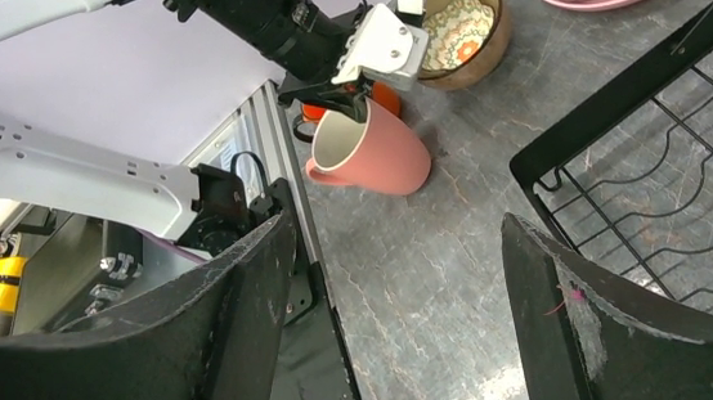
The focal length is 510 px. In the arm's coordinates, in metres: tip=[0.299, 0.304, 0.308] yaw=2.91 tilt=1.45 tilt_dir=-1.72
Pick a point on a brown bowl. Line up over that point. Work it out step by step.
Brown bowl: at (479, 66)
Going straight down, the gripper lands at: (628, 365)
Gap right in the image ≈ -0.068 m
Gap up in the image ≈ 0.280 m
Image right, in the arm's axes = (cos(yaw), sin(yaw)) = (cos(2.91), sin(2.91)) = (-0.973, 0.230)
Image up, in the arm's axes = (-sin(yaw), cos(yaw)) = (-0.230, -0.973)
Move = gap right * image right + gap up * image up = -0.068 * (-0.973, 0.230) + 0.280 * (-0.230, -0.973) = (0.002, -0.288) m
Goal = tip + move = (0.299, 0.304) + (0.002, -0.288) = (0.301, 0.016) m
Distance to move = sqrt(0.002^2 + (-0.288)^2) = 0.288 m
Lined up already (within 0.02 m)? 0.288 >= 0.02, so no
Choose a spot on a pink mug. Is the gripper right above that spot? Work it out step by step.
Pink mug: at (376, 156)
Going straight down, the gripper lands at: (628, 365)
Gap right in the image ≈ -0.163 m
Gap up in the image ≈ 0.188 m
Image right, in the arm's axes = (cos(yaw), sin(yaw)) = (cos(2.91), sin(2.91)) = (-0.973, 0.230)
Image up, in the arm's axes = (-sin(yaw), cos(yaw)) = (-0.230, -0.973)
Move = gap right * image right + gap up * image up = -0.163 * (-0.973, 0.230) + 0.188 * (-0.230, -0.973) = (0.115, -0.220) m
Goal = tip + move = (0.299, 0.304) + (0.115, -0.220) = (0.414, 0.084) m
Distance to move = sqrt(0.115^2 + (-0.220)^2) = 0.248 m
Lined up (within 0.02 m)? 0.248 >= 0.02, so no
